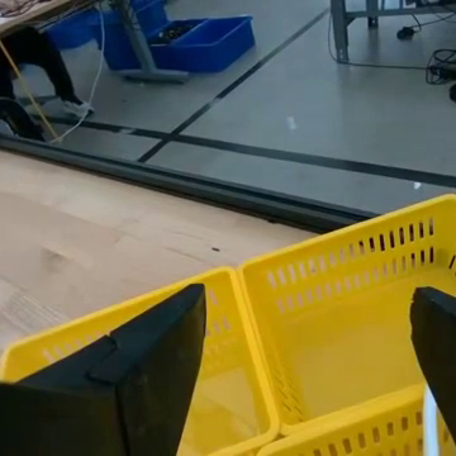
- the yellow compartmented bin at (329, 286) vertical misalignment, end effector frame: 83 millimetres down
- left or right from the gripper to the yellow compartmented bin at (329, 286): right
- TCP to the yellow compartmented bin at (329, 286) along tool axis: 159 millimetres
